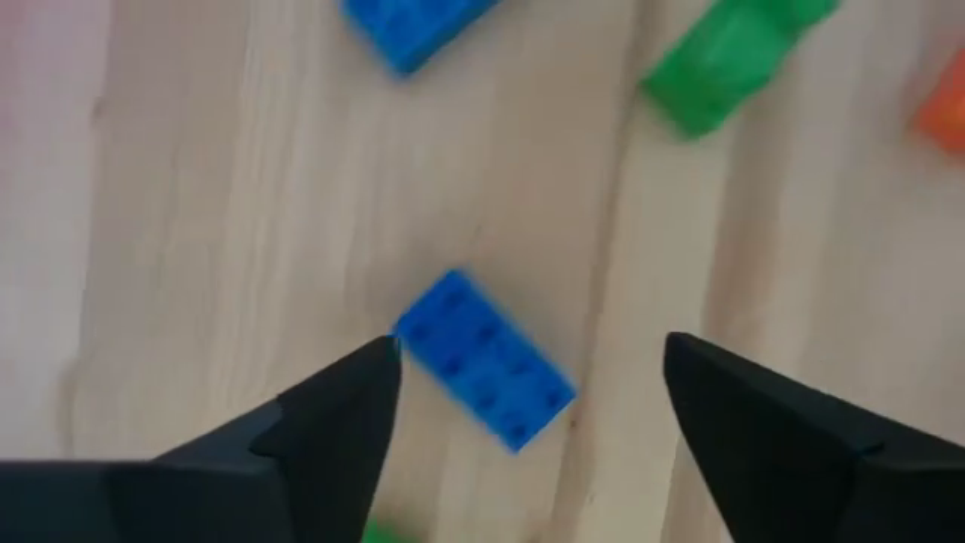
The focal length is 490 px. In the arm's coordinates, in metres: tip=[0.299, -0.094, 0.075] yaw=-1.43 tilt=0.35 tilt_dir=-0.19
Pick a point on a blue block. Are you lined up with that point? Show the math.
Blue block: pixel (468, 344)
Going straight down, the gripper lands at: (494, 325)
Error right in the image ≈ -0.009 m
Error up in the image ≈ -0.006 m
Image right, in the arm's axes = (cos(yaw), sin(yaw)) = (cos(-1.43), sin(-1.43)) = (0.140, -0.990)
Image up, in the arm's axes = (-sin(yaw), cos(yaw)) = (0.990, 0.140)
Move = error right × image right + error up × image up = -0.009 × (0.140, -0.990) + (-0.006) × (0.990, 0.140) = (-0.007, 0.008) m
Goal = tip + move = (0.299, -0.094) + (-0.007, 0.008) = (0.292, -0.086) m
Distance to move = √((-0.007)² + 0.008²) = 0.011 m
Lined up (within 0.02 m)? 0.011 < 0.02, so yes
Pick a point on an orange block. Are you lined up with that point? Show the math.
Orange block: pixel (940, 119)
Going straight down, the gripper lands at: (494, 325)
Error right in the image ≈ 0.175 m
Error up in the image ≈ 0.078 m
Image right, in the arm's axes = (cos(yaw), sin(yaw)) = (cos(-1.43), sin(-1.43)) = (0.140, -0.990)
Image up, in the arm's axes = (-sin(yaw), cos(yaw)) = (0.990, 0.140)
Move = error right × image right + error up × image up = 0.175 × (0.140, -0.990) + 0.078 × (0.990, 0.140) = (0.102, -0.162) m
Goal = tip + move = (0.299, -0.094) + (0.102, -0.162) = (0.401, -0.256) m
Distance to move = √(0.102² + (-0.162)²) = 0.191 m
Lined up (within 0.02 m)? 0.191 ≥ 0.02, so no
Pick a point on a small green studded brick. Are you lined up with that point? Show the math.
Small green studded brick: pixel (726, 59)
Going straight down, the gripper lands at: (494, 325)
Error right in the image ≈ 0.079 m
Error up in the image ≈ 0.092 m
Image right, in the arm's axes = (cos(yaw), sin(yaw)) = (cos(-1.43), sin(-1.43)) = (0.140, -0.990)
Image up, in the arm's axes = (-sin(yaw), cos(yaw)) = (0.990, 0.140)
Move = error right × image right + error up × image up = 0.079 × (0.140, -0.990) + 0.092 × (0.990, 0.140) = (0.102, -0.065) m
Goal = tip + move = (0.299, -0.094) + (0.102, -0.065) = (0.401, -0.159) m
Distance to move = √(0.102² + (-0.065)²) = 0.121 m
Lined up (within 0.02 m)? 0.121 ≥ 0.02, so no
